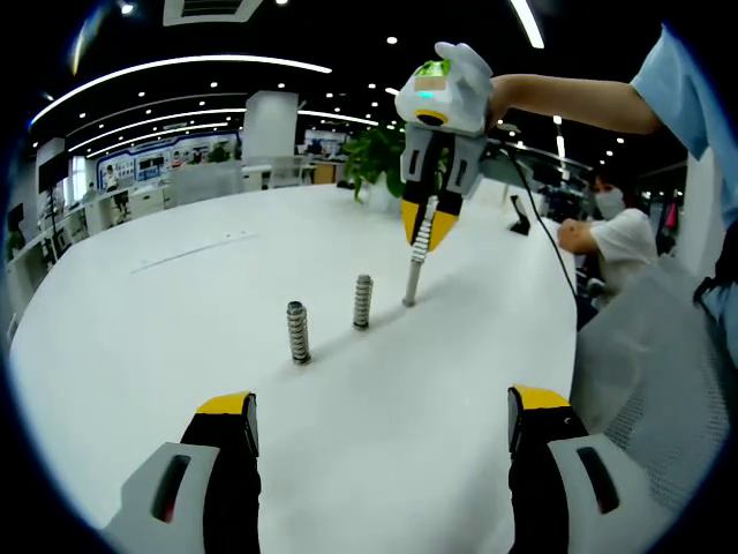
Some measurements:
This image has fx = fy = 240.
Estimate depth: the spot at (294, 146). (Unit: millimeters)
About 4632 mm.
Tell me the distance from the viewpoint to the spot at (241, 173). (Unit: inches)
About 46 in.
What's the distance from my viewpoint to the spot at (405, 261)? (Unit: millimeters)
About 420 mm.
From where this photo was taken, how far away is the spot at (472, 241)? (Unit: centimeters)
About 58 cm.
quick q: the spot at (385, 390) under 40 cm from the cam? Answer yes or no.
Yes.
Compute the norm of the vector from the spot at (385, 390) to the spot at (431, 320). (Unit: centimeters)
About 12 cm.
